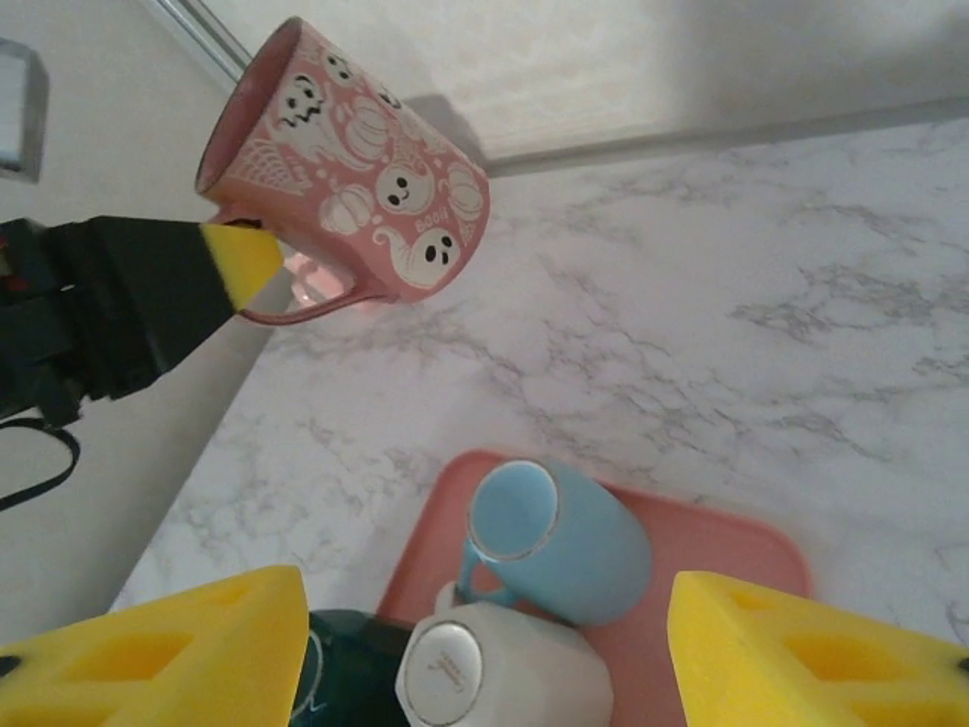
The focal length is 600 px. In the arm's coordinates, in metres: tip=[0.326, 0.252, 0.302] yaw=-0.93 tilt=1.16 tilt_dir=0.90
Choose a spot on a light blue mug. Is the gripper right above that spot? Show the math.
Light blue mug: at (563, 546)
Spot straight below the gripper: below the image
Offset right in the image ≈ -0.067 m
Offset up in the image ≈ 0.086 m
Image right, in the arm's axes = (cos(yaw), sin(yaw)) = (cos(-0.93), sin(-0.93)) = (0.598, -0.802)
Image up, in the arm's axes = (-sin(yaw), cos(yaw)) = (0.802, 0.598)
Move = offset right · image right + offset up · image up = -0.067 · (0.598, -0.802) + 0.086 · (0.802, 0.598) = (0.029, 0.105) m
New position = tip + move = (0.326, 0.252) + (0.029, 0.105) = (0.355, 0.357) m
Distance to move = √(0.029² + 0.105²) = 0.109 m
Lined up (within 0.02 m)? 0.109 ≥ 0.02, so no
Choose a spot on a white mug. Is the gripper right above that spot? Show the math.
White mug: at (486, 665)
Spot straight below the gripper: below the image
Offset right in the image ≈ -0.102 m
Offset up in the image ≈ 0.031 m
Image right, in the arm's axes = (cos(yaw), sin(yaw)) = (cos(-0.93), sin(-0.93)) = (0.598, -0.802)
Image up, in the arm's axes = (-sin(yaw), cos(yaw)) = (0.802, 0.598)
Move = offset right · image right + offset up · image up = -0.102 · (0.598, -0.802) + 0.031 · (0.802, 0.598) = (-0.036, 0.100) m
New position = tip + move = (0.326, 0.252) + (-0.036, 0.100) = (0.290, 0.352) m
Distance to move = √((-0.036)² + 0.100²) = 0.106 m
Lined up (within 0.02 m)? 0.106 ≥ 0.02, so no
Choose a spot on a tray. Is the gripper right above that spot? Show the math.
Tray: at (691, 536)
Spot straight below the gripper: below the image
Offset right in the image ≈ -0.022 m
Offset up in the image ≈ 0.113 m
Image right, in the arm's axes = (cos(yaw), sin(yaw)) = (cos(-0.93), sin(-0.93)) = (0.598, -0.802)
Image up, in the arm's axes = (-sin(yaw), cos(yaw)) = (0.802, 0.598)
Move = offset right · image right + offset up · image up = -0.022 · (0.598, -0.802) + 0.113 · (0.802, 0.598) = (0.077, 0.085) m
New position = tip + move = (0.326, 0.252) + (0.077, 0.085) = (0.403, 0.337) m
Distance to move = √(0.077² + 0.085²) = 0.115 m
Lined up (within 0.02 m)? 0.115 ≥ 0.02, so no
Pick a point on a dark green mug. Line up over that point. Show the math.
Dark green mug: at (355, 650)
Spot straight below the gripper: below the image
Offset right in the image ≈ -0.195 m
Offset up in the image ≈ 0.050 m
Image right, in the arm's axes = (cos(yaw), sin(yaw)) = (cos(-0.93), sin(-0.93)) = (0.598, -0.802)
Image up, in the arm's axes = (-sin(yaw), cos(yaw)) = (0.802, 0.598)
Move = offset right · image right + offset up · image up = -0.195 · (0.598, -0.802) + 0.050 · (0.802, 0.598) = (-0.077, 0.186) m
New position = tip + move = (0.326, 0.252) + (-0.077, 0.186) = (0.249, 0.438) m
Distance to move = √((-0.077)² + 0.186²) = 0.201 m
Already lined up (within 0.02 m)? 0.201 ≥ 0.02, so no
